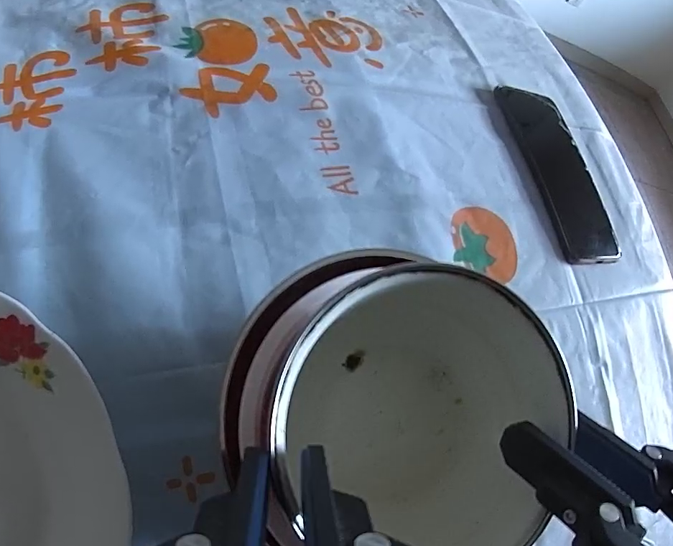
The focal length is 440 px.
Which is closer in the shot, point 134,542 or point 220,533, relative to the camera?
point 220,533

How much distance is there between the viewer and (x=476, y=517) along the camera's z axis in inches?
5.58

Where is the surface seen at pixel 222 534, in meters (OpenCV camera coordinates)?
(-0.022, 0.052, 0.075)

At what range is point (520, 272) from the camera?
10.58 inches

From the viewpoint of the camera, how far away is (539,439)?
0.412ft

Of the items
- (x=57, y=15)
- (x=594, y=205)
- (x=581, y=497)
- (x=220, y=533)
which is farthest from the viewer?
(x=594, y=205)

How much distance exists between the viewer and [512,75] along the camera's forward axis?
0.363 m

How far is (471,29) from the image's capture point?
1.241 feet

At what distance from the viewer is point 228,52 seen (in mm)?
268

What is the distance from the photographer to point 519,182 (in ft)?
0.991

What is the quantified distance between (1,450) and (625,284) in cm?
42.4

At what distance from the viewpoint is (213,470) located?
6.74 inches

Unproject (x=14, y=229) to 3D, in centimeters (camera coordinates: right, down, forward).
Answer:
(-16.3, -3.0, 18.2)

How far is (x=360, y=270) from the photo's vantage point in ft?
0.534

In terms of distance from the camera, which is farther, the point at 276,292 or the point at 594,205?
the point at 594,205

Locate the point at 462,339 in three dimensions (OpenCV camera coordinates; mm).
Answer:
(49, 24, 162)

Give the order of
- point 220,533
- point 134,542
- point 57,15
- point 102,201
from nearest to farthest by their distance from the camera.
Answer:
1. point 220,533
2. point 134,542
3. point 102,201
4. point 57,15

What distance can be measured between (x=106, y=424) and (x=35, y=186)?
0.147 metres

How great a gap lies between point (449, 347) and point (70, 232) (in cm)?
18.5

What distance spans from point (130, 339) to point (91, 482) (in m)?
0.072

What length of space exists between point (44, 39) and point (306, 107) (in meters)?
0.200

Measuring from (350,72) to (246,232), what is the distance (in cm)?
15.4
